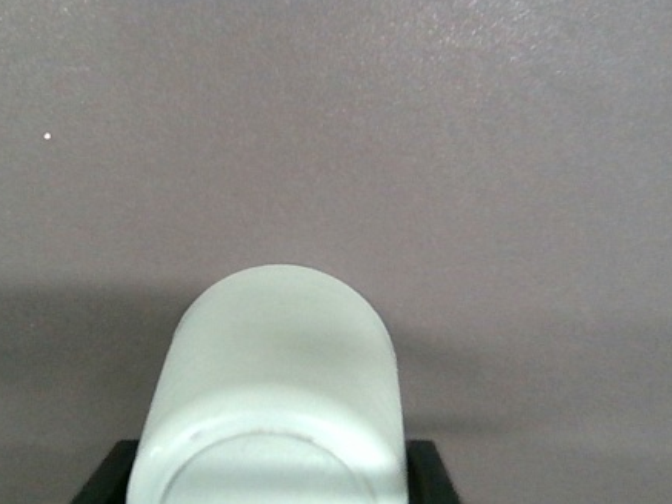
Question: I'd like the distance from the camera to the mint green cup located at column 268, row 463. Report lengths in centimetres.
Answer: 11.6

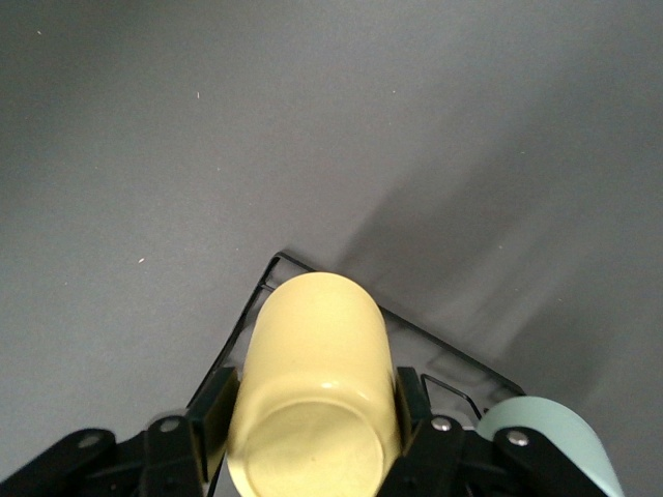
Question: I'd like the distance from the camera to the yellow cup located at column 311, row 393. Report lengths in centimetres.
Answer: 12.5

